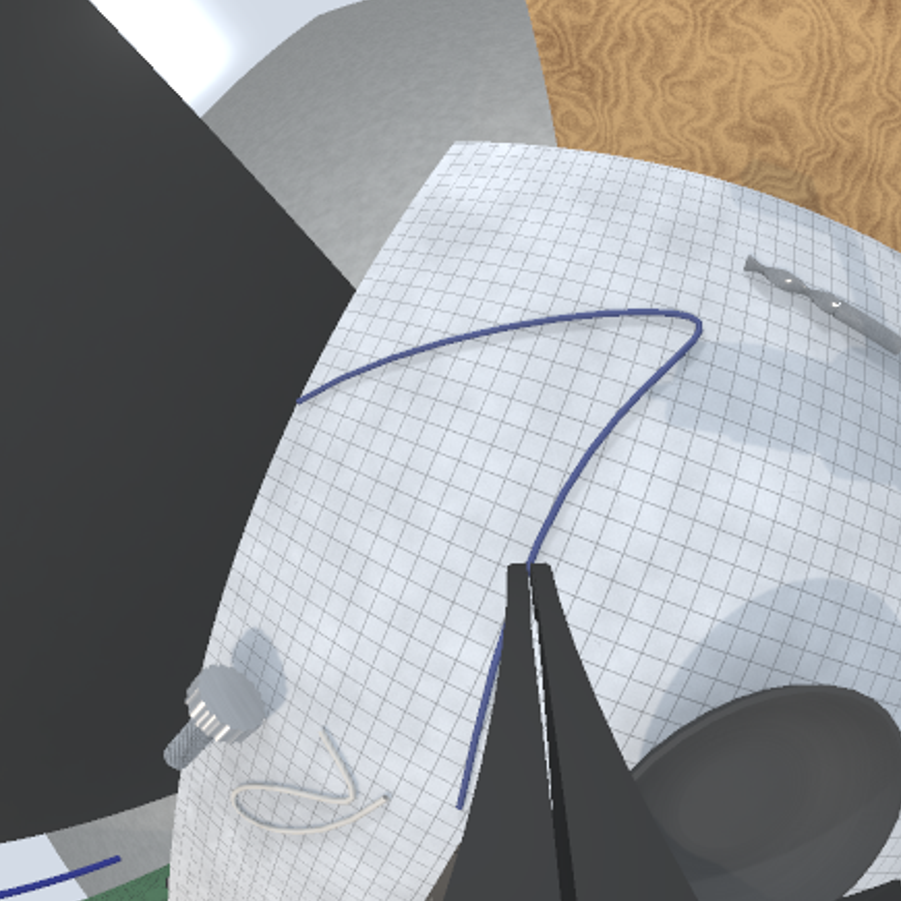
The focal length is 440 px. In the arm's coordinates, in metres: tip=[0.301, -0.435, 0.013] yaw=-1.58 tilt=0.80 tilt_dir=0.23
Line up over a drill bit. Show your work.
Drill bit: at (831, 305)
Where the gripper would land, going straight down: (558, 567)
Error right in the image ≈ 0.173 m
Error up in the image ≈ 0.129 m
Image right, in the arm's axes = (cos(yaw), sin(yaw)) = (cos(-1.58), sin(-1.58)) = (-0.009, -1.000)
Image up, in the arm's axes = (-sin(yaw), cos(yaw)) = (1.000, -0.009)
Move = error right × image right + error up × image up = 0.173 × (-0.009, -1.000) + 0.129 × (1.000, -0.009) = (0.127, -0.174) m
New position = tip + move = (0.301, -0.435) + (0.127, -0.174) = (0.428, -0.609) m
Length of the move = √(0.127² + (-0.174)²) = 0.215 m
Lined up before moving (within 0.02 m)? 0.215 ≥ 0.02, so no
